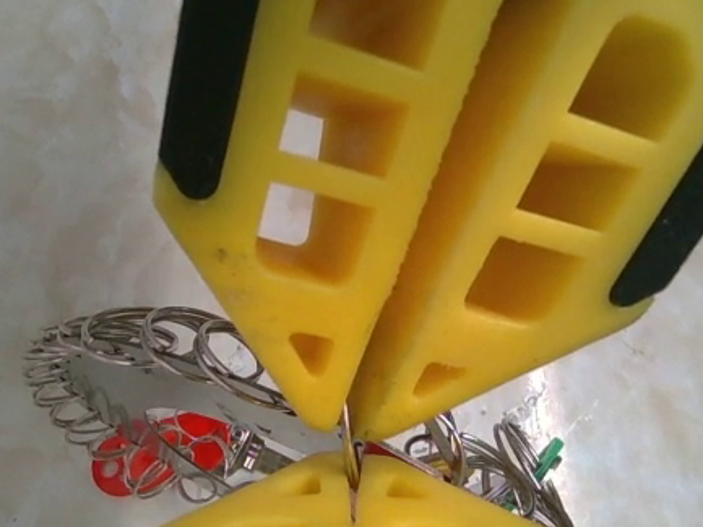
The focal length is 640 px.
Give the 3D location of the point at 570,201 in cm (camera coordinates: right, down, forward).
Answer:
(2.3, -0.7, 6.7)

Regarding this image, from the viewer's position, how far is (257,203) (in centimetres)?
6.0

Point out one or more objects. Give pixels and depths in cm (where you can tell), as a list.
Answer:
- red key (163, 453): 21.8 cm
- keyring (142, 352)

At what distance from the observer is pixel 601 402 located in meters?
0.26

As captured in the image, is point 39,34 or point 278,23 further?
point 39,34

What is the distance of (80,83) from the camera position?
30.7 cm

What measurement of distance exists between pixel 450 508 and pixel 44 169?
0.869 feet

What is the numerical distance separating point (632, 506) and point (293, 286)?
0.733ft

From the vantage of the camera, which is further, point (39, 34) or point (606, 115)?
point (39, 34)

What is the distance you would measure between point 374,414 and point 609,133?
40mm

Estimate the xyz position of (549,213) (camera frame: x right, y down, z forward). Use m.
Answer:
(0.022, -0.005, 0.069)

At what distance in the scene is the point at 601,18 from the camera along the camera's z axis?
5.5 cm

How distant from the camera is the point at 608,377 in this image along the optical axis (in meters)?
0.26

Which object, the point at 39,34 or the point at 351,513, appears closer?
the point at 351,513

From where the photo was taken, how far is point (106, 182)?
11.12 inches

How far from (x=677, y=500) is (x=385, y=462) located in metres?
0.20

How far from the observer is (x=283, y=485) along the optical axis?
0.08m

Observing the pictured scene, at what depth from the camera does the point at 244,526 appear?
7.1 centimetres
